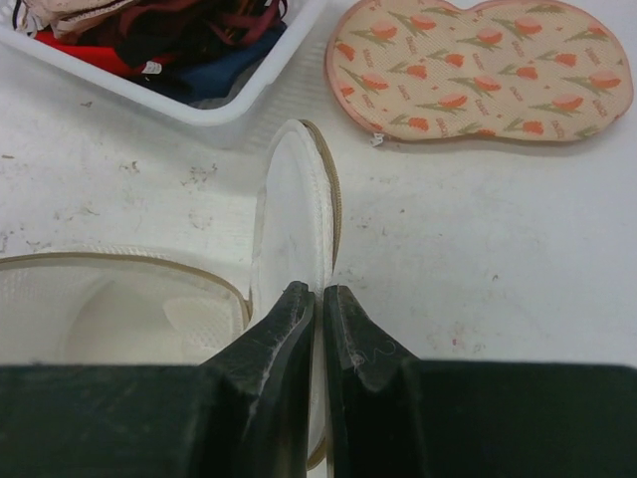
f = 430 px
<question>Say the depth of the point at [5, 126]. Measure in cm. Number only.</question>
<answer>44.4</answer>
<question>Am I right that the point at [565, 268] is closer to the camera than the point at [46, 54], or not? Write 1 for yes and 0 for no.</question>
<answer>0</answer>
<question>Quick one: depth of the point at [43, 332] in cm? Number only.</question>
<answer>28.0</answer>
<question>Let me know the depth of the point at [17, 91]. Measure in cm. Number only.</question>
<answer>46.1</answer>
<question>what is the distance from camera to the point at [542, 263] minus the distance to the point at [257, 381]
Measure in cm. Number only.</question>
<answer>33.8</answer>
<question>Report the point-to-point distance between the point at [542, 263] and the point at [257, 381]. Measure in cm. Number only.</question>
<answer>40.5</answer>
<question>Based on this photo, what's the distance between the point at [5, 126] and the point at [17, 91] in cm? Number only.</question>
<answer>4.6</answer>
